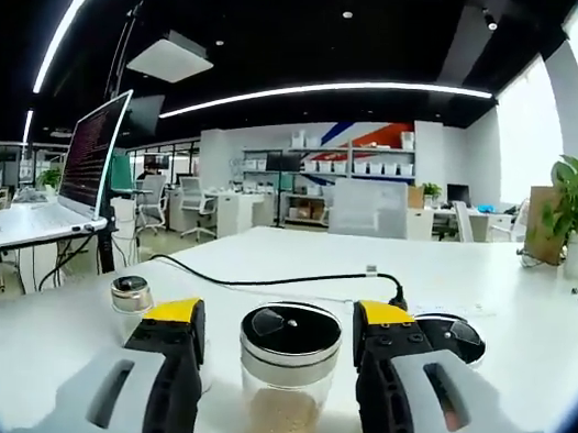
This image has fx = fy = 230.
Is the spot at pixel (423, 131) less than 9 metres away from where the picture was taken?
Yes.

how far is the spot at pixel (336, 17) from the spot at pixel (166, 273) in real life
Around 2.75 metres.

What is the true 3D distance from the spot at pixel (426, 198) to the spot at pixel (359, 21)?
Around 2.27 metres.

